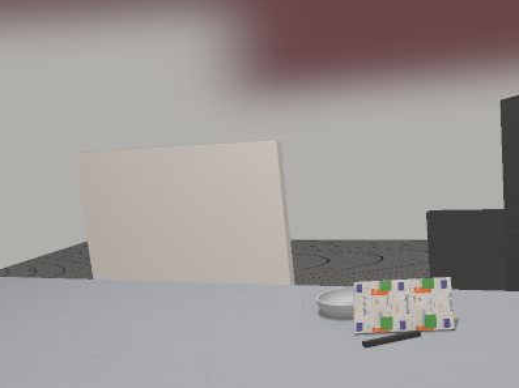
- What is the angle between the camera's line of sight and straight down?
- Approximately 83°.
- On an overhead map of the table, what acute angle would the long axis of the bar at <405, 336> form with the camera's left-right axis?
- Approximately 15°.
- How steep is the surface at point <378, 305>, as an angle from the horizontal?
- Approximately 47°.
